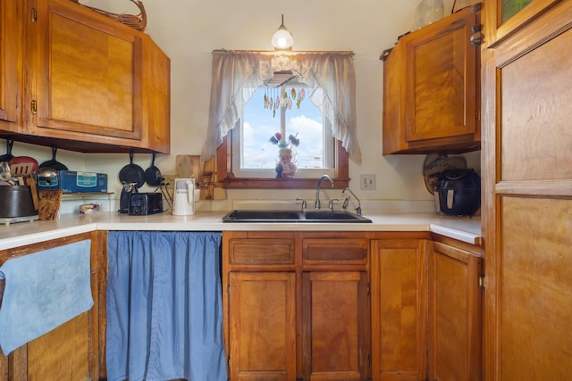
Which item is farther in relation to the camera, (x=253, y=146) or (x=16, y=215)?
(x=253, y=146)

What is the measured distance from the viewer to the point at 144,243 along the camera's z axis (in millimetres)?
1284

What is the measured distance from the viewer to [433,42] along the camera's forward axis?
1403 mm

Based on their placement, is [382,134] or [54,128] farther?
[382,134]

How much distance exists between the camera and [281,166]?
1821mm

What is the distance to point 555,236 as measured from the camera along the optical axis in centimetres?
70

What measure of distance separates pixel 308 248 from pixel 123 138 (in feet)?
4.16

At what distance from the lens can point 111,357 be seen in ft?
4.19

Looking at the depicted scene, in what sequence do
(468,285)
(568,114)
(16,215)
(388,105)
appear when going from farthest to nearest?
(388,105) → (16,215) → (468,285) → (568,114)

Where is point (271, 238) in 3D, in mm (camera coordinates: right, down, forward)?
(-75, 245, 1271)

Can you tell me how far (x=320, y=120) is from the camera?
192cm

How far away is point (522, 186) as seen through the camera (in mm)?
779

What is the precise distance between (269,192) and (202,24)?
52.4 inches

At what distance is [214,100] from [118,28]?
2.10 ft

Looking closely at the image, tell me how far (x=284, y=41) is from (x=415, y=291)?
170cm

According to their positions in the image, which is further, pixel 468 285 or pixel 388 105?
pixel 388 105

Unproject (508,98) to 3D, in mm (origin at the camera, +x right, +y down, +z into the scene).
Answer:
(741, -307, 834)

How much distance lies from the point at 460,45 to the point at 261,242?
146 centimetres

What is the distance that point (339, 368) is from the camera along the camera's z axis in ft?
4.18

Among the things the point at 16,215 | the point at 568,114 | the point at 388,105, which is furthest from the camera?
the point at 388,105

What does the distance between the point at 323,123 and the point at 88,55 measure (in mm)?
1491

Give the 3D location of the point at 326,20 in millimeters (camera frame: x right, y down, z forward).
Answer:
(298, -1245, 1833)

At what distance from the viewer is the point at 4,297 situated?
889 mm
